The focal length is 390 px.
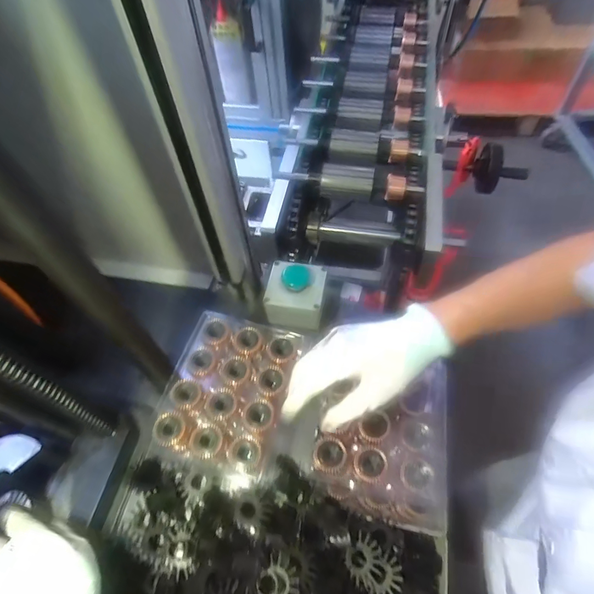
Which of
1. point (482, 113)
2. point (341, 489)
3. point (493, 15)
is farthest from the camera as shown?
point (482, 113)

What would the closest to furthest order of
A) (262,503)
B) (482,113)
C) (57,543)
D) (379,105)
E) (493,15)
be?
(57,543)
(262,503)
(379,105)
(493,15)
(482,113)

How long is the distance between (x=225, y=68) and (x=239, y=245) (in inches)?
24.16

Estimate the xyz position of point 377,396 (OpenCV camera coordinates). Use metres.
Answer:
(0.073, 0.090, 0.357)

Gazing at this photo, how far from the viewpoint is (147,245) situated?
23.43 inches

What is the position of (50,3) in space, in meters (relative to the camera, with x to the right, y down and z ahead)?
(-0.206, -0.245, 0.328)

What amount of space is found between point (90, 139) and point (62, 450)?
1.185 feet

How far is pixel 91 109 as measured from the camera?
41.1 centimetres

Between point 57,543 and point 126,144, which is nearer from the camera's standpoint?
point 57,543

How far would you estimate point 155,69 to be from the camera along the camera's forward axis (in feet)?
0.969

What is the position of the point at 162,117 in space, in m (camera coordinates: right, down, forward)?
(-0.113, -0.150, 0.330)

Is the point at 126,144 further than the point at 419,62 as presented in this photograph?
No

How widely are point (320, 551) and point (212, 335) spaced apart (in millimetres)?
278

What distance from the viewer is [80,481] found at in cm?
45.3

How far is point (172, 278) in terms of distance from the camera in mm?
644

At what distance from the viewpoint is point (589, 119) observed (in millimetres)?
1974

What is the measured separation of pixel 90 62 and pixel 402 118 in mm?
544

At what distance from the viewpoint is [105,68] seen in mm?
359

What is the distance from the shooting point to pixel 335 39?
0.824 m

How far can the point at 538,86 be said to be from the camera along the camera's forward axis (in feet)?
6.359

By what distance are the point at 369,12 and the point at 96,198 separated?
71.1 centimetres

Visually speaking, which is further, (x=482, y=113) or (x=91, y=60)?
(x=482, y=113)

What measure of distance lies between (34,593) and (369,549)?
1.004 ft
